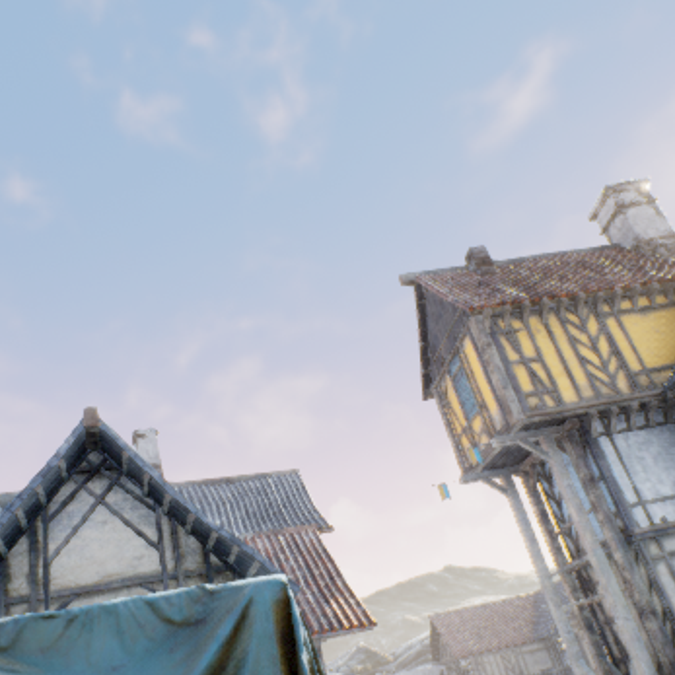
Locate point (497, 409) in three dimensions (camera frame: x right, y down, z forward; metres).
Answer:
(3.90, 1.89, 15.87)

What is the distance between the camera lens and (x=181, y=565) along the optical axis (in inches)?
342

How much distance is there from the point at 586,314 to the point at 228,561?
39.5ft

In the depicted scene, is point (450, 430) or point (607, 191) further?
point (607, 191)

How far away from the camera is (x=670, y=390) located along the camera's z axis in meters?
15.7

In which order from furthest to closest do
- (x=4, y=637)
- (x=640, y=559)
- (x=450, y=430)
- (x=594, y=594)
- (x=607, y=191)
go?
(x=607, y=191)
(x=450, y=430)
(x=594, y=594)
(x=640, y=559)
(x=4, y=637)

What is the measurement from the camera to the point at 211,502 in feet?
68.2

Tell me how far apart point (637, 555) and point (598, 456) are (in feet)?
7.73

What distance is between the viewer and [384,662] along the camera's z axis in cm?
6002

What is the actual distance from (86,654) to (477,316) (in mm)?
13550

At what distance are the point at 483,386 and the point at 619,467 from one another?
3663mm

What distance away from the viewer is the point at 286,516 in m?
20.6

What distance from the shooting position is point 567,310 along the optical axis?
17.0 m

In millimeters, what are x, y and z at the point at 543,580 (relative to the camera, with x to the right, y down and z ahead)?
(5365, 6507, 16506)

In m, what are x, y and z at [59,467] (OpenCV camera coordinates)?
(-3.94, 1.87, 8.31)

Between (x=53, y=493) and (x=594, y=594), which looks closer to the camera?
(x=53, y=493)

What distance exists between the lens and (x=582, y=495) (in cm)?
1613

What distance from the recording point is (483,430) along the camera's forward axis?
16748 mm

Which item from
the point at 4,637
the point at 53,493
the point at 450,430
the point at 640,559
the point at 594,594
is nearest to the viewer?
the point at 4,637

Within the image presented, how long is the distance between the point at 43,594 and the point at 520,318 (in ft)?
42.5

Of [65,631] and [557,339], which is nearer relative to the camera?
[65,631]

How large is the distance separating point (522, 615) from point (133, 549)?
4086cm

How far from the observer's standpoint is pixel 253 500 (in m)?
21.3
